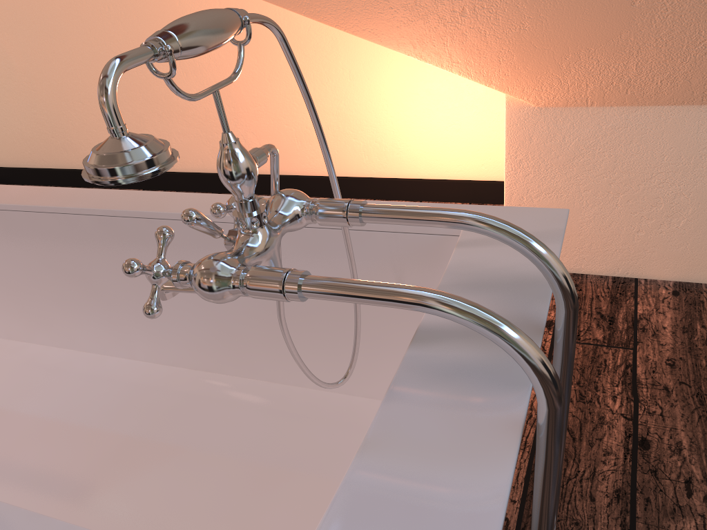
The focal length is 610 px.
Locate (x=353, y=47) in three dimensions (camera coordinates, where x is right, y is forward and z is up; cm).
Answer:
(0, 238, 94)

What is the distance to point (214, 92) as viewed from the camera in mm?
549

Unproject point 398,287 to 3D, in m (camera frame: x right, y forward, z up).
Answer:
(0.04, 0.51, 0.00)

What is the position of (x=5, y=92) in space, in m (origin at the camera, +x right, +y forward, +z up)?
(-1.79, 3.15, 1.01)

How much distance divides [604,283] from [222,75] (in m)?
1.79

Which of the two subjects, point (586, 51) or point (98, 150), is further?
point (586, 51)

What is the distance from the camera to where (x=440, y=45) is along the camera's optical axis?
5.16ft

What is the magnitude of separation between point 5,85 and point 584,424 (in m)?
3.17

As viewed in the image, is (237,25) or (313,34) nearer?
(237,25)

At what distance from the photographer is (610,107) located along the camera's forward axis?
1.67 metres

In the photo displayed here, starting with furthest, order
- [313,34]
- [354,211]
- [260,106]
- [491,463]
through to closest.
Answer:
[260,106]
[313,34]
[354,211]
[491,463]

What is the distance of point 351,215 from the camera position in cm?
66

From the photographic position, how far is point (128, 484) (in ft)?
3.53

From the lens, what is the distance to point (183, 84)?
2.75 m

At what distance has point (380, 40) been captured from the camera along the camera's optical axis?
5.25 ft

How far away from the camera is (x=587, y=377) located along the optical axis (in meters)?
1.59

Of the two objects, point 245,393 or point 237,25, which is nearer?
point 237,25

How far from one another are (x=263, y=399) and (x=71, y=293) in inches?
20.3

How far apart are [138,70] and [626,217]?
7.16 feet

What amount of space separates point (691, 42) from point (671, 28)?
7 cm

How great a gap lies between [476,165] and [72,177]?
7.19ft

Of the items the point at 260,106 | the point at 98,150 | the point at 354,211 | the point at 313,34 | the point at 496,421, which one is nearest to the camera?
the point at 98,150

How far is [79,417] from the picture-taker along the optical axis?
1.24 metres
